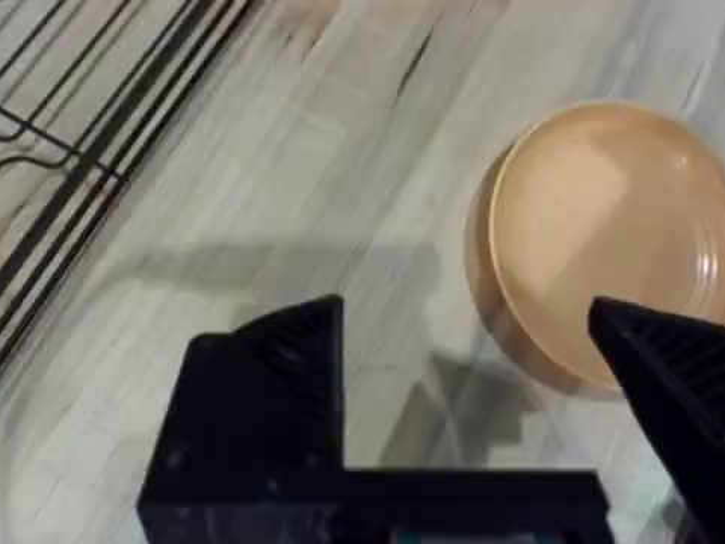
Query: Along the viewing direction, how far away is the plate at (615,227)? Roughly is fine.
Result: ~0.36 metres
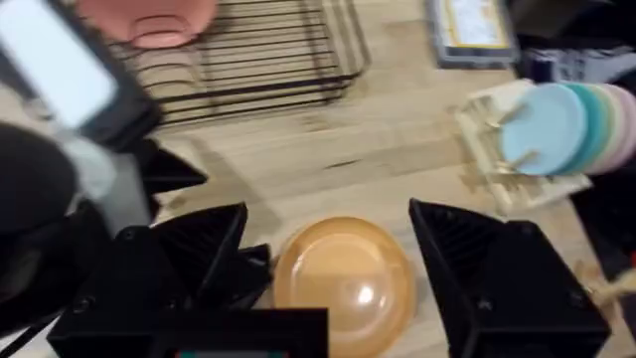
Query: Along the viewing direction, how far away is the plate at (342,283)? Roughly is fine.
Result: ~0.47 metres
